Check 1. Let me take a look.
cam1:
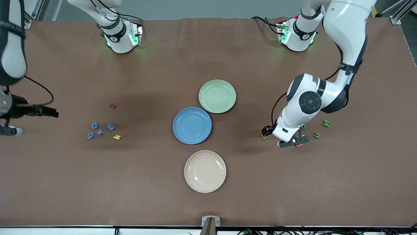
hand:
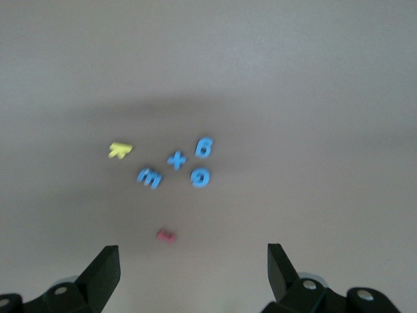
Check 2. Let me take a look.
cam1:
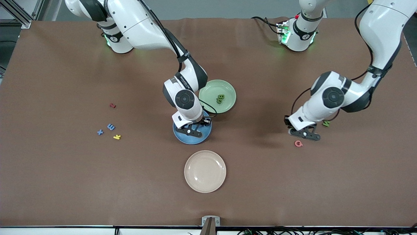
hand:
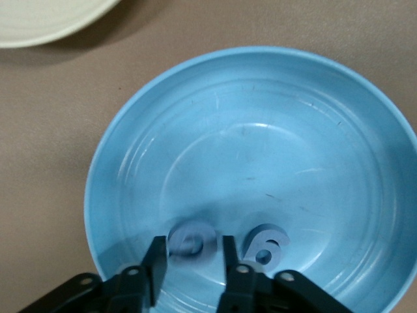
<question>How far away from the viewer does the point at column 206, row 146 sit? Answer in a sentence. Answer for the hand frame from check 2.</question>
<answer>I'd estimate 0.160 m.</answer>
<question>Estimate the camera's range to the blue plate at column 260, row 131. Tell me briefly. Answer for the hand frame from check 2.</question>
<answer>Looks like 0.156 m.</answer>
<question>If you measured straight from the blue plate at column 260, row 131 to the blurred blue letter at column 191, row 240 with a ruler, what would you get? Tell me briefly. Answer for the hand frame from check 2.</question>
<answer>Just about 0.081 m.</answer>
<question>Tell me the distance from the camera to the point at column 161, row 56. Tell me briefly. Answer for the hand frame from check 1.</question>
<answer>0.387 m, roughly.</answer>
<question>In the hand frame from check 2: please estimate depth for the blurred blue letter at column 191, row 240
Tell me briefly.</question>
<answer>Roughly 0.157 m from the viewpoint.</answer>
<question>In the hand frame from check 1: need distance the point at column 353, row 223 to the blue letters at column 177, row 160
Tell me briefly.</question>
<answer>Looks like 0.354 m.</answer>
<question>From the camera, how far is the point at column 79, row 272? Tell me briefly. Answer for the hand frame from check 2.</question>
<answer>About 0.190 m.</answer>
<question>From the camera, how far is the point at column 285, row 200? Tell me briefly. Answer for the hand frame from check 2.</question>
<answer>0.165 m from the camera.</answer>
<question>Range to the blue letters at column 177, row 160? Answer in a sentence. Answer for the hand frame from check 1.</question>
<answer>I'd estimate 0.429 m.</answer>
